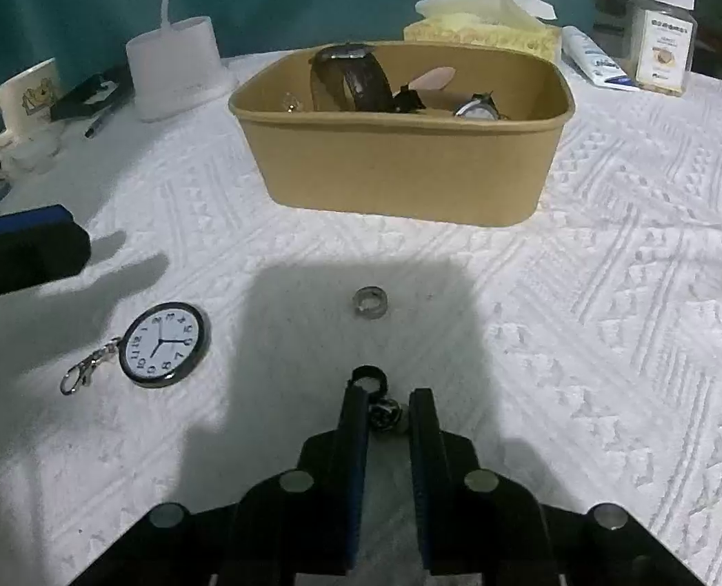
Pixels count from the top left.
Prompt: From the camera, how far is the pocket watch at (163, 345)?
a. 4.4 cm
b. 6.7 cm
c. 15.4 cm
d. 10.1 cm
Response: c.

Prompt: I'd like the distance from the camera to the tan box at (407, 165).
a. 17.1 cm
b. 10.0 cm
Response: a.

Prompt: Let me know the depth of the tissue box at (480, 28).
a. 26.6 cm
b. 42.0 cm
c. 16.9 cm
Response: a.

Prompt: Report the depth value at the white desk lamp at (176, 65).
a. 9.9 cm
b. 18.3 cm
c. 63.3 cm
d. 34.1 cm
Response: d.

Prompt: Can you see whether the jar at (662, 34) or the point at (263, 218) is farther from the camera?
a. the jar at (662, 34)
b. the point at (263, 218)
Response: a.

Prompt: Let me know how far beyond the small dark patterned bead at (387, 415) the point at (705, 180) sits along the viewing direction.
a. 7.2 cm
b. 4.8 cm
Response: a.

